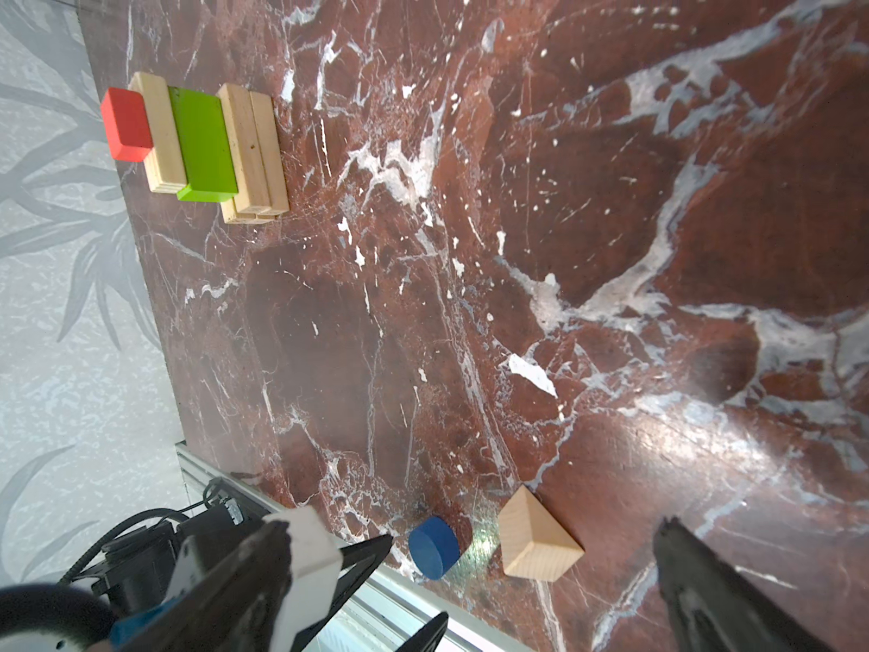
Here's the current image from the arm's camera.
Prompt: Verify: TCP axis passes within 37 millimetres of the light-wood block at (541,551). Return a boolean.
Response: False

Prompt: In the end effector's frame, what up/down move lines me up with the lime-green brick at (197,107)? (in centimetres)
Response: Up by 10.1 centimetres

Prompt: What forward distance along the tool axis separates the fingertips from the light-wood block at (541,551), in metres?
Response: Approx. 0.045 metres

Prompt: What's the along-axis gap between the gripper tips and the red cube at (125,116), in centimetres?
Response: Approx. 18.4 centimetres

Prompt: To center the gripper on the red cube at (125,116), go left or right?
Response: Left

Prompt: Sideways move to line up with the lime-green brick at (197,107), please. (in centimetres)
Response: Left by 17.5 centimetres

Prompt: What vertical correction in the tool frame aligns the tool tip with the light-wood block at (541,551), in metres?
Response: Down by 0.073 metres

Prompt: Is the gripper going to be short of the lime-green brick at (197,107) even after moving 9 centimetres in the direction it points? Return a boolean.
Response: True

